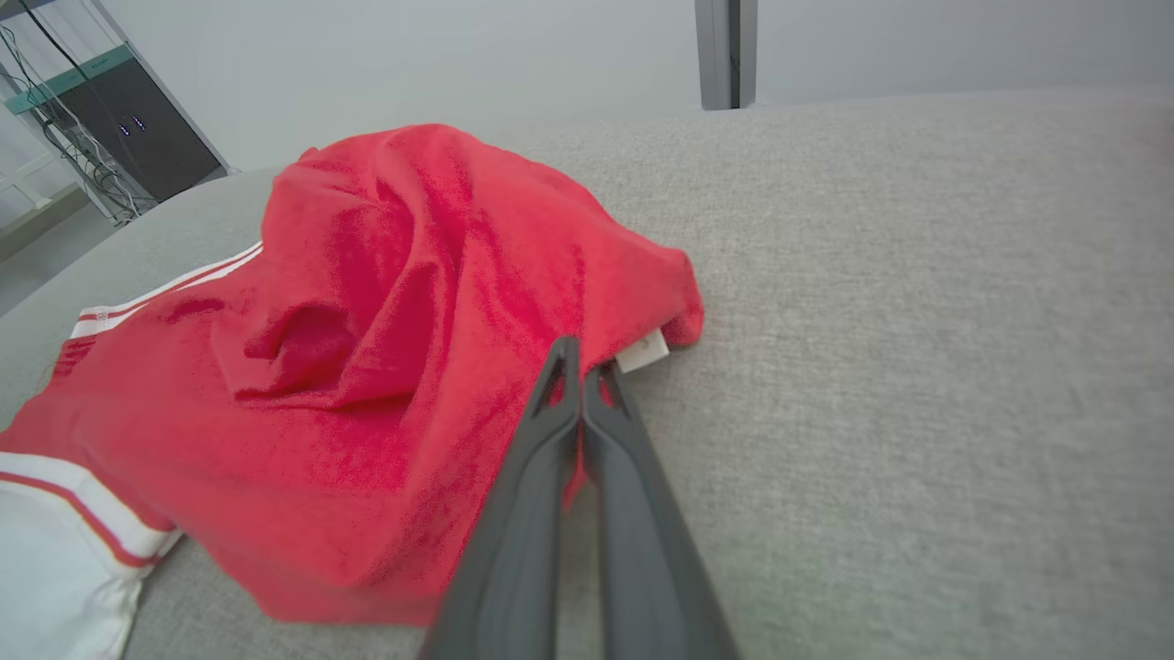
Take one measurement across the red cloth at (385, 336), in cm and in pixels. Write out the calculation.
Real span ≈ 14.8 cm
Opposite edges: (194, 537), (547, 167)
Apparent span = √((547 − 194)² + (537 − 167)²) = 511 px
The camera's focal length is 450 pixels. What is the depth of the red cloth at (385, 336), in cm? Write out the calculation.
Depth = focal length × real span ÷ apparent span = 450 × 14.8 ÷ 511 = 13.0 cm
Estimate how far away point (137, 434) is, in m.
0.14
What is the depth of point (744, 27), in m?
0.47
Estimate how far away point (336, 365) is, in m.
0.14
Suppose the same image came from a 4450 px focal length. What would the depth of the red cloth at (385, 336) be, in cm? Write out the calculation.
Depth = focal length × real span ÷ apparent span = 4450 × 14.8 ÷ 511 = 128.9 cm
